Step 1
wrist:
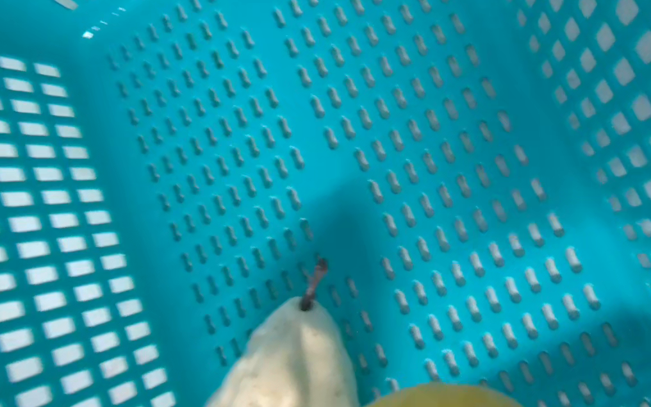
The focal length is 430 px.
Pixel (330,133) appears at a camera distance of 20.6 centimeters.
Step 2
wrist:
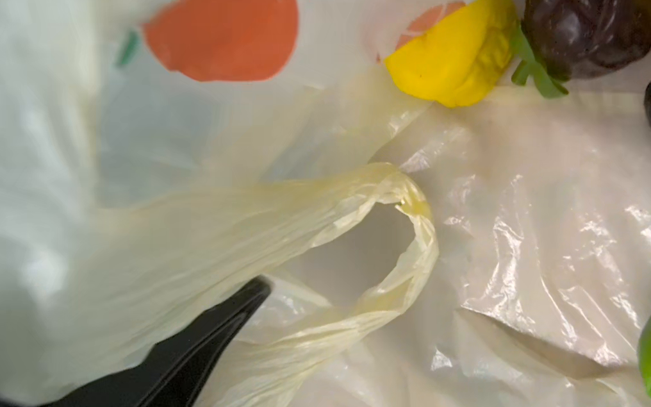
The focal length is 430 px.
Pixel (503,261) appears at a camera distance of 21.8 centimeters.
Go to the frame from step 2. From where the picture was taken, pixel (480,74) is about 19.2 centimeters away.
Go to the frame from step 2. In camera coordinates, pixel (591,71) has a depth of 16.6 centimeters.
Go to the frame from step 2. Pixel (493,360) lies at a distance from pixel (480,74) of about 14.1 centimeters.
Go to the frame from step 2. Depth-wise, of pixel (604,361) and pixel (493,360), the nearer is pixel (604,361).
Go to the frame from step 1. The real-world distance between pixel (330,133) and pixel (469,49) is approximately 7.2 centimeters.
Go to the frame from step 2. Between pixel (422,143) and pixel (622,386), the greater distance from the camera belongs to pixel (422,143).
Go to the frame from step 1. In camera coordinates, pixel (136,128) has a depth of 24.9 centimeters.
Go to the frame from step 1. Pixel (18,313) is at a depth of 19.4 centimeters.
